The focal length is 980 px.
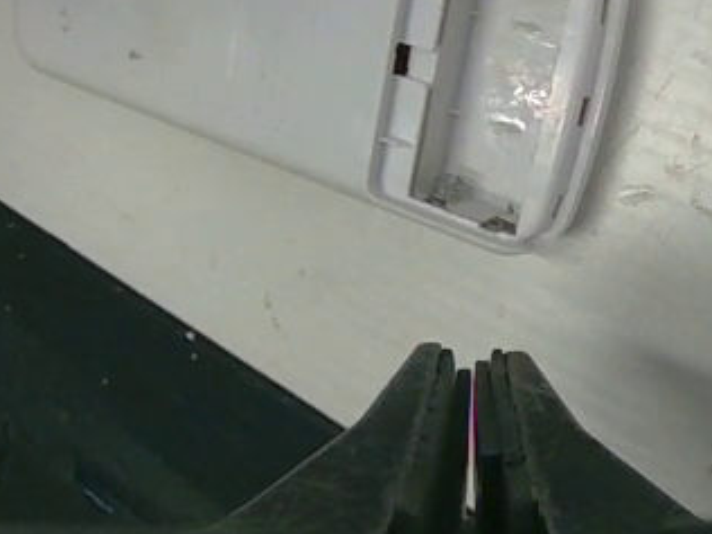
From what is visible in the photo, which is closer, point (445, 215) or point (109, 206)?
point (445, 215)

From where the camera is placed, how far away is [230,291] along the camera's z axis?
0.741 feet

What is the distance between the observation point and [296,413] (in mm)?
223

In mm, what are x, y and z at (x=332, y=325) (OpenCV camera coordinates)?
(-4, 12, 210)

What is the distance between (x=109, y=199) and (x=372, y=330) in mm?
79

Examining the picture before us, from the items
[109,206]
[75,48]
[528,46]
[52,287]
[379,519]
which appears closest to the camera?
[379,519]

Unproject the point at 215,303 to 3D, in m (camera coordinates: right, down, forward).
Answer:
(-0.031, 0.008, 0.229)

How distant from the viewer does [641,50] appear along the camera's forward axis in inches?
6.11

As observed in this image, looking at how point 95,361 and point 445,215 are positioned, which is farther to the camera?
point 95,361

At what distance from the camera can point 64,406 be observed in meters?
0.272

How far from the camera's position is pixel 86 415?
268mm

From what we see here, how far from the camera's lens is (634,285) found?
16.5cm

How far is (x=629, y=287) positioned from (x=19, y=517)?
0.669 ft

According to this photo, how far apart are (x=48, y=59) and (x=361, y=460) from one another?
0.150m

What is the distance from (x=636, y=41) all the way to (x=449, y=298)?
0.062m

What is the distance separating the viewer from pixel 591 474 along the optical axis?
91 millimetres

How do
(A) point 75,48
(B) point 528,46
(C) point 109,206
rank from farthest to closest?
1. (C) point 109,206
2. (A) point 75,48
3. (B) point 528,46

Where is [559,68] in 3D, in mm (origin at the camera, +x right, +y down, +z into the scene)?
(34, -33, 158)

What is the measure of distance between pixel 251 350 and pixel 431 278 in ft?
0.177

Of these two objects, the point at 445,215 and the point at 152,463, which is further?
the point at 152,463

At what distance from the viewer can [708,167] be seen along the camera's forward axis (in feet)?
0.500

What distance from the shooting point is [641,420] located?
0.171 meters

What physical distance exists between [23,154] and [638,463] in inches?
6.77
